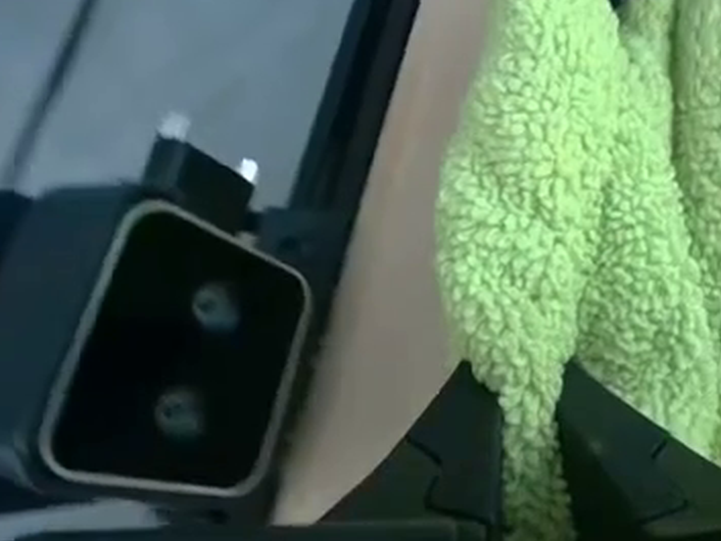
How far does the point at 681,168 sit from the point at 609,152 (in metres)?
0.025

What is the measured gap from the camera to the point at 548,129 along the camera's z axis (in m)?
0.099

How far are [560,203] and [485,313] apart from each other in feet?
0.071

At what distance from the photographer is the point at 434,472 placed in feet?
0.216

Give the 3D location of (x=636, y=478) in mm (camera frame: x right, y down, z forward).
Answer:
(28, 21, 63)

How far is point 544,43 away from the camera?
10.3 cm

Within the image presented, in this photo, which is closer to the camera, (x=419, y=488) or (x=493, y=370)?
(x=419, y=488)

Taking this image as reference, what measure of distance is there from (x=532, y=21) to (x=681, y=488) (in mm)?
76

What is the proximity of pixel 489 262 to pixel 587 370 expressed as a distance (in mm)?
25

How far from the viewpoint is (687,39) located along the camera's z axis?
0.122m

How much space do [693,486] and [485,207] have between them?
5.0 centimetres

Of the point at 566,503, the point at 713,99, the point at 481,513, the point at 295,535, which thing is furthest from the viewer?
the point at 713,99

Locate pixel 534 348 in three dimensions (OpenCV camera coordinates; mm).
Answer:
(23, 10, 87)

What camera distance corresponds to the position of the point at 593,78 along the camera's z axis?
103 millimetres

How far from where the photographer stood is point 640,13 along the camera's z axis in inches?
4.72

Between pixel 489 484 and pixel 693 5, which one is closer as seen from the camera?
pixel 489 484

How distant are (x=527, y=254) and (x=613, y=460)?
0.035m

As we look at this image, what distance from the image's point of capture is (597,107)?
0.337 feet

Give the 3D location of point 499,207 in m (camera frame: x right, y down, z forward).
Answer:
(0.021, -0.009, 0.097)

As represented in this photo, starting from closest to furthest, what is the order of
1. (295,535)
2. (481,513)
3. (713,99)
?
(295,535) < (481,513) < (713,99)

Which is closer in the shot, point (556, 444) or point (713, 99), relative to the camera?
point (556, 444)

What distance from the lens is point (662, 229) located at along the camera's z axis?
10.2 centimetres

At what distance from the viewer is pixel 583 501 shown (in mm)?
74
